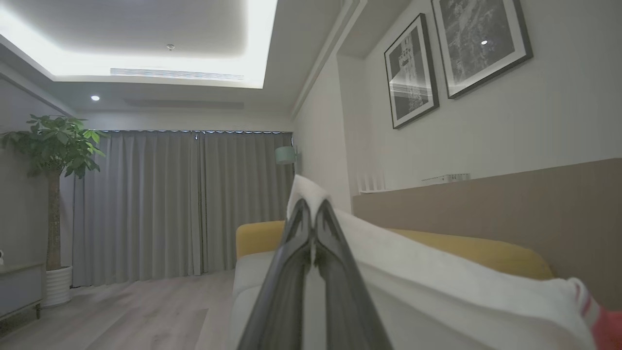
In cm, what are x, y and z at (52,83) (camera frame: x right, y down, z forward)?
(-303.4, -120.2, 260.7)

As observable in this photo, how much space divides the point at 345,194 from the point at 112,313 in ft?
7.651

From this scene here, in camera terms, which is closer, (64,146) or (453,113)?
(453,113)

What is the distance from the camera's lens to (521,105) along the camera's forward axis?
0.968 metres

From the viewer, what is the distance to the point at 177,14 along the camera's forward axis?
2.031 metres

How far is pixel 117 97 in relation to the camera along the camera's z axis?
3.082 metres

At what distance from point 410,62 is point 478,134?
71.8cm

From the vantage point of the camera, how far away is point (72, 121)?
8.269ft

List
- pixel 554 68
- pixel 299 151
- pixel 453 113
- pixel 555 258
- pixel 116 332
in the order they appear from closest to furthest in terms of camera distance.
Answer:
pixel 555 258
pixel 554 68
pixel 453 113
pixel 116 332
pixel 299 151

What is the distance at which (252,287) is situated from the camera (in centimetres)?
145.7

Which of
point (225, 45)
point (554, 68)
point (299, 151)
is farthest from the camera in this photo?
point (299, 151)

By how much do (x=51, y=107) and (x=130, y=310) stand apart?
105.96 inches

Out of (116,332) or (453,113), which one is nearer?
(453,113)

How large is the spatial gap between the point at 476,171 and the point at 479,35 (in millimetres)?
656

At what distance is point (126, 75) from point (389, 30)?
292.2 cm

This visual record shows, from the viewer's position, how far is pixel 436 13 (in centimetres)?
133.7

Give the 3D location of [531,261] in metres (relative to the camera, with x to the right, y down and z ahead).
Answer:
(0.592, 0.204, 0.612)

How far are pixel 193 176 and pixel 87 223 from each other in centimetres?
146.7

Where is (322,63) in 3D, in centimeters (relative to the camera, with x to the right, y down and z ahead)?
(12.1, -125.9, 244.1)

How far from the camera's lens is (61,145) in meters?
2.352

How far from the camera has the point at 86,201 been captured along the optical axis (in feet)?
10.131

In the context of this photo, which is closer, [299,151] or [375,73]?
[375,73]

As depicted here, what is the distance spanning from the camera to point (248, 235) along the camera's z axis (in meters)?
2.744
